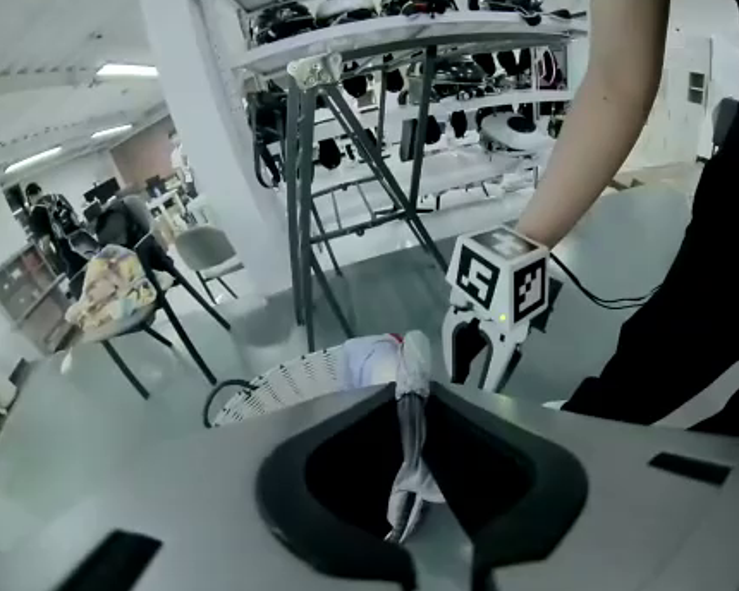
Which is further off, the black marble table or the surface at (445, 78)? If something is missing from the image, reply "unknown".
unknown

